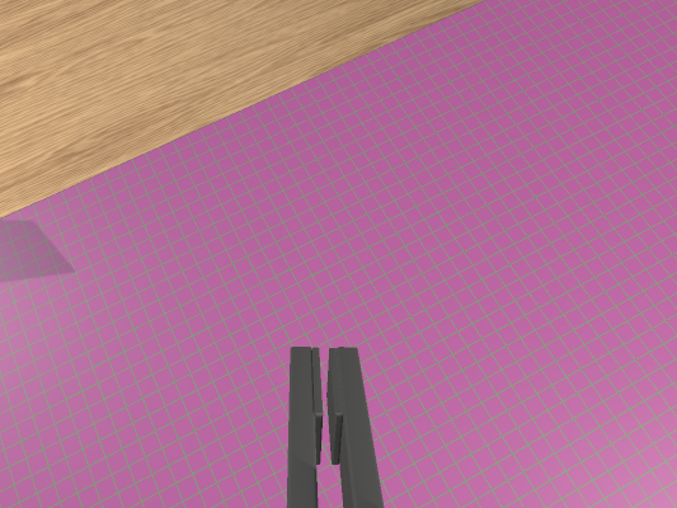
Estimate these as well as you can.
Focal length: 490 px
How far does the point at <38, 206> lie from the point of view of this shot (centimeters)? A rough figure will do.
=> Approx. 28 cm
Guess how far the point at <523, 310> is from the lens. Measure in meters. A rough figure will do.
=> Approx. 0.27 m
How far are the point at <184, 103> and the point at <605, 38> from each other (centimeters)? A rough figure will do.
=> Approx. 100 cm
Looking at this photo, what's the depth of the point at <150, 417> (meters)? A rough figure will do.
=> Approx. 0.24 m
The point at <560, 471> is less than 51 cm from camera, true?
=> Yes
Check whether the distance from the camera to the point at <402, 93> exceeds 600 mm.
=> No
